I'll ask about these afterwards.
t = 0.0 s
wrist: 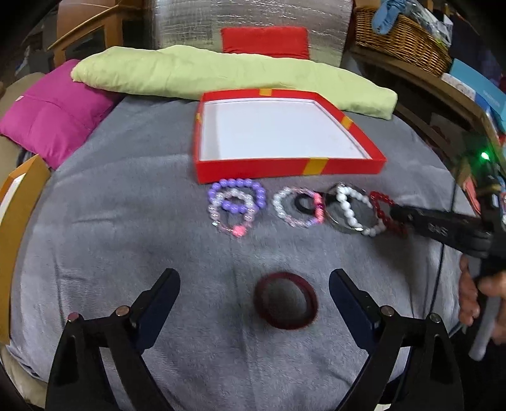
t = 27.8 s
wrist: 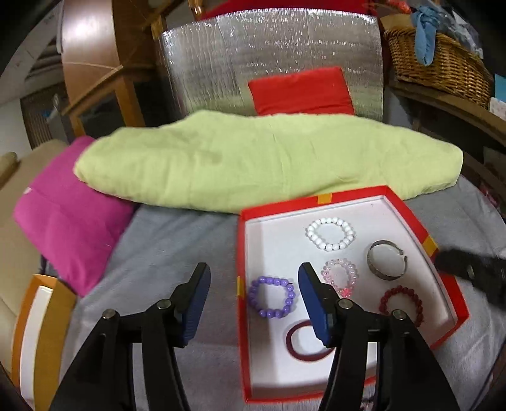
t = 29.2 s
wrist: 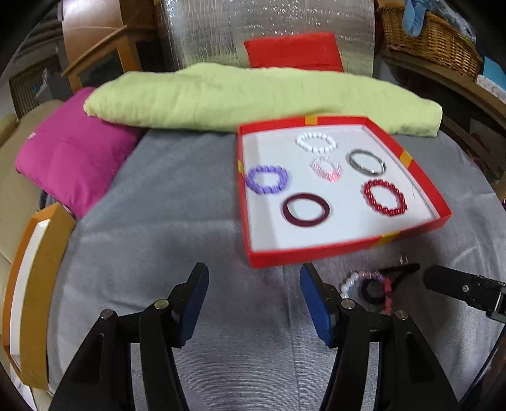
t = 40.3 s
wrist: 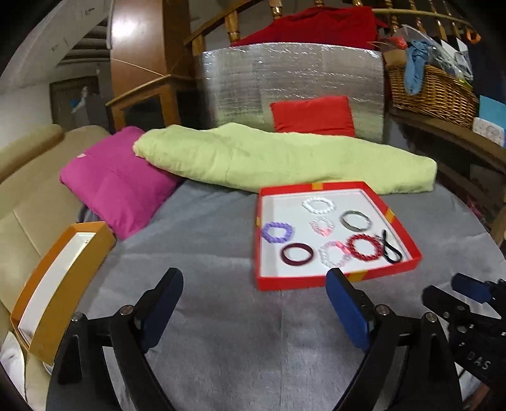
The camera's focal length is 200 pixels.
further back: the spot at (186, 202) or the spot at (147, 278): the spot at (186, 202)
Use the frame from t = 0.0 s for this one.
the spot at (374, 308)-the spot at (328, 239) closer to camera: the spot at (374, 308)
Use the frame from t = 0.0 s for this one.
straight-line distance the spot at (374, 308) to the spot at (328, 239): 12 centimetres
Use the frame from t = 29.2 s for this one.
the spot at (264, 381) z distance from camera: 11 centimetres
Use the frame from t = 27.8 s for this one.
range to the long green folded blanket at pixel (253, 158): 31 centimetres
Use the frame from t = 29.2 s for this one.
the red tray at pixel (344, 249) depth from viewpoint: 17 centimetres
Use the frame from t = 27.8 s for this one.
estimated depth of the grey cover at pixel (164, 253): 30 centimetres
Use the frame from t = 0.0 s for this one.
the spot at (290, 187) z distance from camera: 21 centimetres
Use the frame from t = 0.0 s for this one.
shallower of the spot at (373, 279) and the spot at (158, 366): the spot at (158, 366)
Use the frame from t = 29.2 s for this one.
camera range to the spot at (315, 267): 17 centimetres
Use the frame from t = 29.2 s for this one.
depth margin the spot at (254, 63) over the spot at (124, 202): 38 centimetres
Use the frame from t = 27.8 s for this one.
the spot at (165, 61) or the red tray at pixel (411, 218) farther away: the spot at (165, 61)
